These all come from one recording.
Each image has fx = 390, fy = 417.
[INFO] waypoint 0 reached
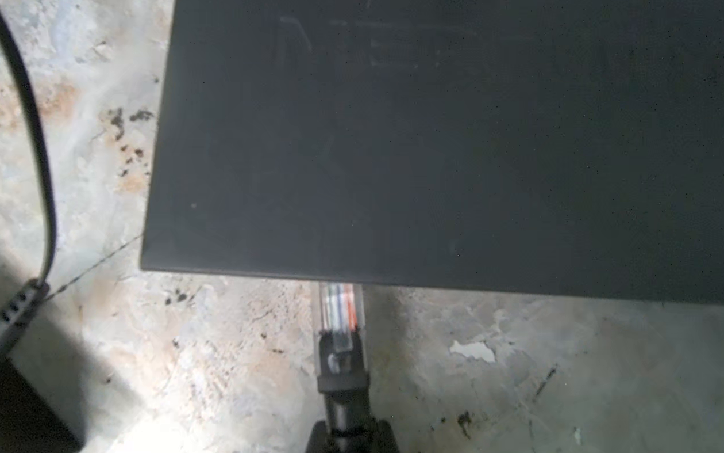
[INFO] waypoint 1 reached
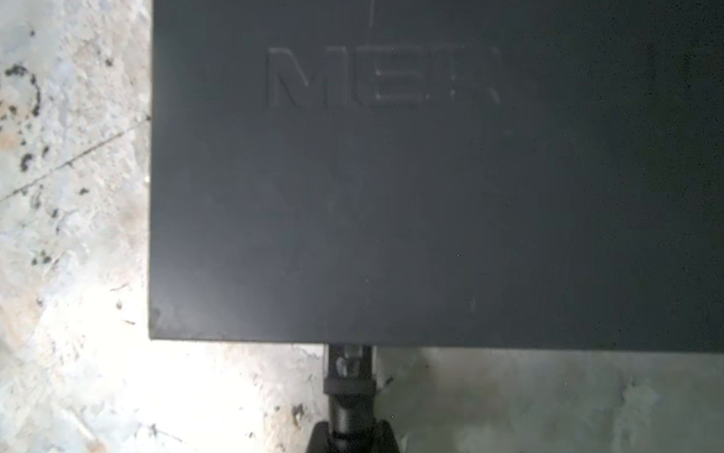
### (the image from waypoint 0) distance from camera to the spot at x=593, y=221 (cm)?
8.9

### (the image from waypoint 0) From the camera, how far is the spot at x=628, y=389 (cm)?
10.4

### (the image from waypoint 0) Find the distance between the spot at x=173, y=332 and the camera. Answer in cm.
10.3

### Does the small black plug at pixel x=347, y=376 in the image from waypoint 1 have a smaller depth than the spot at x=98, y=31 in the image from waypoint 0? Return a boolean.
True

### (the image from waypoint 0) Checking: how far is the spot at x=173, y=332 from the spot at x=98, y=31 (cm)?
8.8

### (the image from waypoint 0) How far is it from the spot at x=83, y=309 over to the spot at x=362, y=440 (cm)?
8.1

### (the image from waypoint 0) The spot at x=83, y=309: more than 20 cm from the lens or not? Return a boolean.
False

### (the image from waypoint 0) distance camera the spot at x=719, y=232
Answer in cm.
8.9

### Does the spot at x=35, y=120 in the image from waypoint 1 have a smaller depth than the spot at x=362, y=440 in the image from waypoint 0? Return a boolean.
False

